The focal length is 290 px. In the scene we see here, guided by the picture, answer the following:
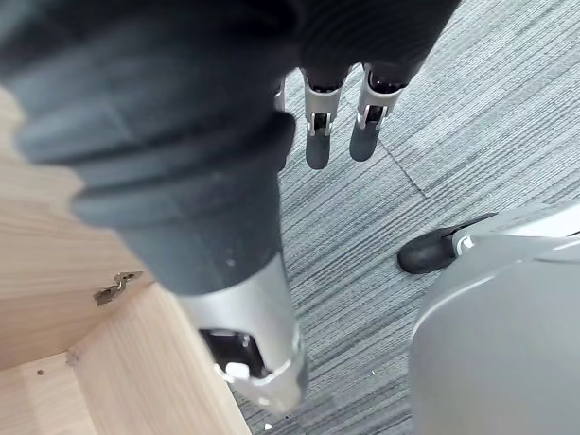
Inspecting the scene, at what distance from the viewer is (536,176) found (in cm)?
49.2

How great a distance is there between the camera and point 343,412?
550mm

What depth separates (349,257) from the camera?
0.577 metres

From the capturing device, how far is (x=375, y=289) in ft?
1.822

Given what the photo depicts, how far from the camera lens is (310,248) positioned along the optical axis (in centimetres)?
60.4

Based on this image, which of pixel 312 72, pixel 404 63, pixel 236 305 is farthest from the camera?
pixel 312 72

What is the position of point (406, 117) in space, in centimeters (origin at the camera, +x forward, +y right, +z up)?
(57.0, 22.6, 19.4)

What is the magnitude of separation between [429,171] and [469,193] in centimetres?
7.9

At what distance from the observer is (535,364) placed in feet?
0.319

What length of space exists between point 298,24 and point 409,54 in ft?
0.128

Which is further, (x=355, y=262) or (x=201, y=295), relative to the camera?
(x=355, y=262)

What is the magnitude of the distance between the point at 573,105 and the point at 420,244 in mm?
338

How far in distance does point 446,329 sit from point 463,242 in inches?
8.24

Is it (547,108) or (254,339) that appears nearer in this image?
(254,339)

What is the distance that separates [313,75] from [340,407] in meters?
0.617

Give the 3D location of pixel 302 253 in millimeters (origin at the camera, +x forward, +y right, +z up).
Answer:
(609, 26, -78)

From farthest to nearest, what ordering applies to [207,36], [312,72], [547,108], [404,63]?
[547,108], [312,72], [404,63], [207,36]

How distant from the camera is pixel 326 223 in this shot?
59.8 centimetres

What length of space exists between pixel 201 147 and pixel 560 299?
140 mm

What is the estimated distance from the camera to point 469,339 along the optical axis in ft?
0.408

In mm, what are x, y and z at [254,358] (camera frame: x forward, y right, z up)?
(74, -9, -37)

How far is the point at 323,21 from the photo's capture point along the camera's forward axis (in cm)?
6.5
